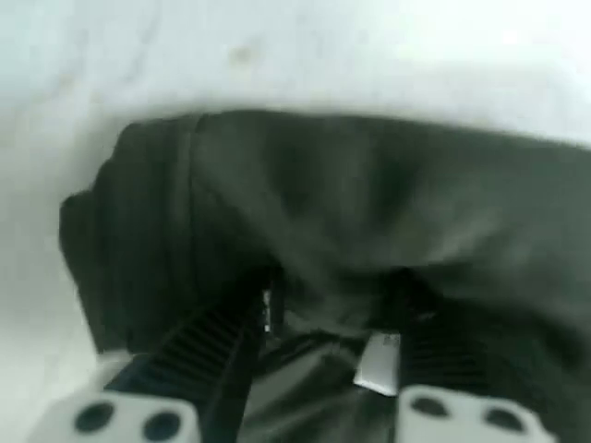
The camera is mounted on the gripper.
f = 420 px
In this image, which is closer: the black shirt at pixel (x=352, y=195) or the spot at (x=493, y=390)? The spot at (x=493, y=390).
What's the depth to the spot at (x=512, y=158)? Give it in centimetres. Approx. 11.1 cm.
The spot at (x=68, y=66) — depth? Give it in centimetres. Approx. 11.4 cm.
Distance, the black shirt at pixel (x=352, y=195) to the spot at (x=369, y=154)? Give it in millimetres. Approx. 12 mm.
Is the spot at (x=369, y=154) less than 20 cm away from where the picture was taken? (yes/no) Yes.
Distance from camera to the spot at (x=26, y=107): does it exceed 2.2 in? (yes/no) Yes.
